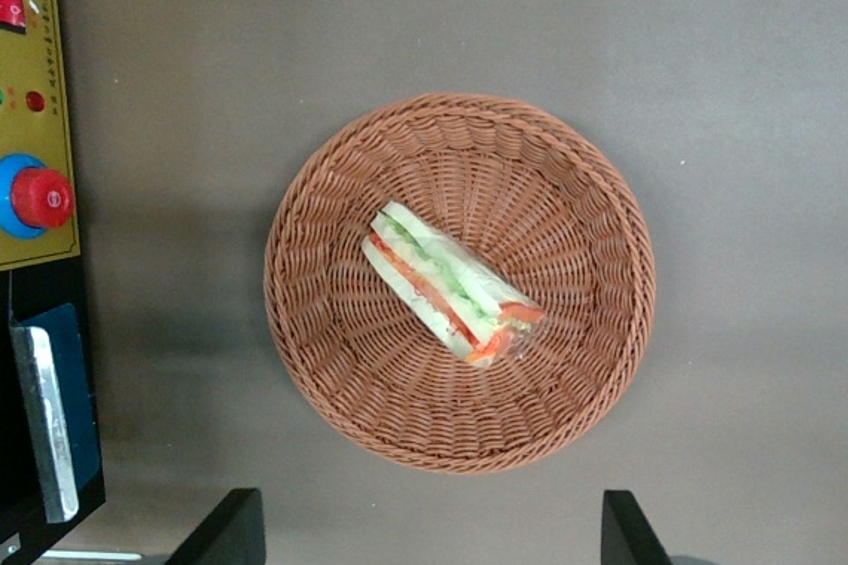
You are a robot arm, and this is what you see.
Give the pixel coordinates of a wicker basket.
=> column 320, row 342
